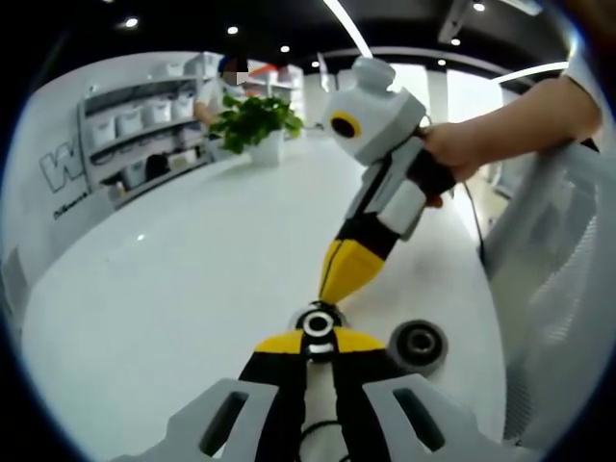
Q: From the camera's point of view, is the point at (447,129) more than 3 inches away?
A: yes
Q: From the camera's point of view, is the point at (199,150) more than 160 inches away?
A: no
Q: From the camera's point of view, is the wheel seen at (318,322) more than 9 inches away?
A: no
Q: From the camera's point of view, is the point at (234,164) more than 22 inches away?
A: yes
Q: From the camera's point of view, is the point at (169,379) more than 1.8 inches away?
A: yes
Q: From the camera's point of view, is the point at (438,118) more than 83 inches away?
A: yes
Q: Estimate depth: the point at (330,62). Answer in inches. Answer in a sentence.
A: I'd say 148.2 inches.
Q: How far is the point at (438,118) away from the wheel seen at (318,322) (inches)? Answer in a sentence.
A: They're about 209.4 inches apart.
